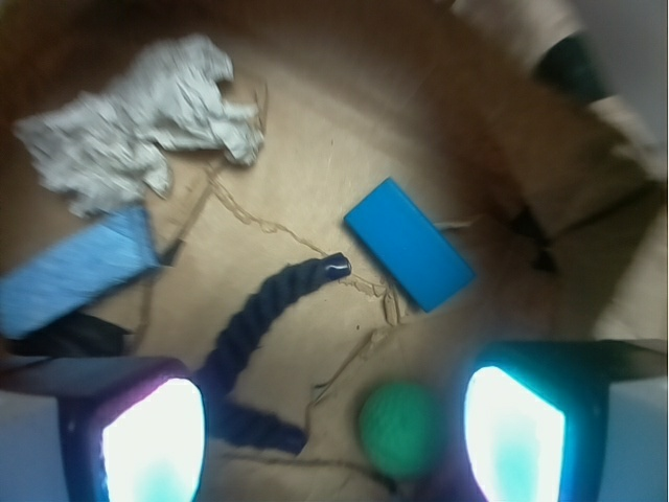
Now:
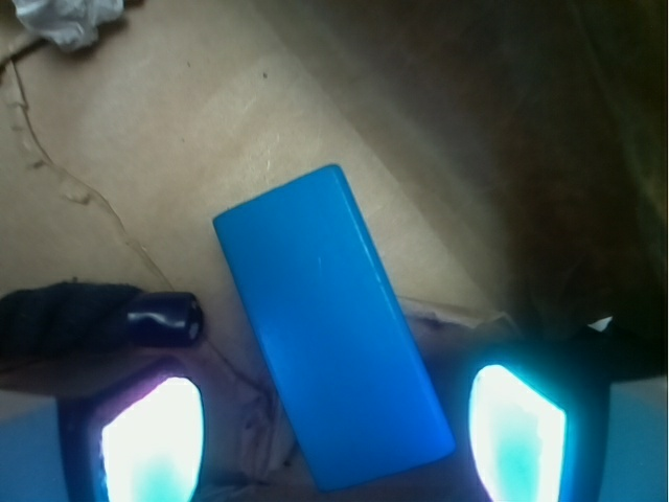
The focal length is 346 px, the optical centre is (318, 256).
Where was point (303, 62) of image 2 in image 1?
[346, 129]
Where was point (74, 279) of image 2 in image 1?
[288, 264]
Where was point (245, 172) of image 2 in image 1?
[340, 191]
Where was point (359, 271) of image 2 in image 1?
[411, 214]
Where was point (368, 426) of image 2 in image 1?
[438, 276]
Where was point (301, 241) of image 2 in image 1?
[383, 211]
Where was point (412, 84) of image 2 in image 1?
[400, 120]
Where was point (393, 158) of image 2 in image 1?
[403, 158]
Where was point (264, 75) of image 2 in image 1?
[331, 142]
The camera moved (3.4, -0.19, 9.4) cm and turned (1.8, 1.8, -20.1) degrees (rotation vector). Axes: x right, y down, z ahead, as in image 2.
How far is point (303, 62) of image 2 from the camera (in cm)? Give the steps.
Same point in image 1: (346, 129)
Lens distortion: small
With the camera's turn undone = (346, 129) rotated by (-1.8, -1.8, 20.1) degrees = (375, 157)
Shift in y = 157 - 62 = 95 px
Pixels from centre = 157 - 256 = -99 px
Depth = (focal length * move down - pixels from centre * move ahead) / shift = (346 * (-0.19) - (-99) * 9.4) / 95 = (-65.74 - (-930.6)) / 95 = 864.86 / 95 = 9.1 cm
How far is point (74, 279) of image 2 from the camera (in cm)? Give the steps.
Same point in image 1: (288, 264)
Lens distortion: too large to triangulate
Depth by eye: about 7.8 cm
